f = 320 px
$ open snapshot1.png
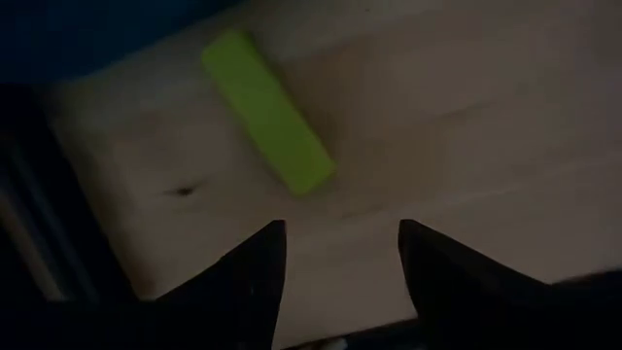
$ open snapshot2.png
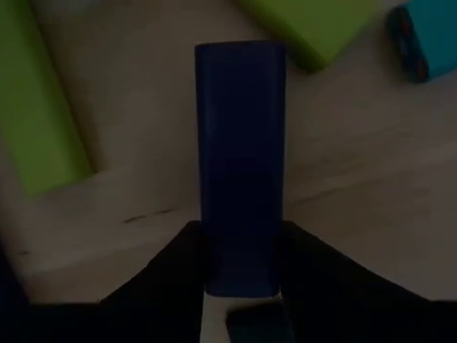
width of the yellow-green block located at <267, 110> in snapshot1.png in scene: 1.0 inches.
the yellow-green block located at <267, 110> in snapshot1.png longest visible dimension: 3.3 inches.
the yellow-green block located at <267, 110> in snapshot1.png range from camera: 6.0 inches.
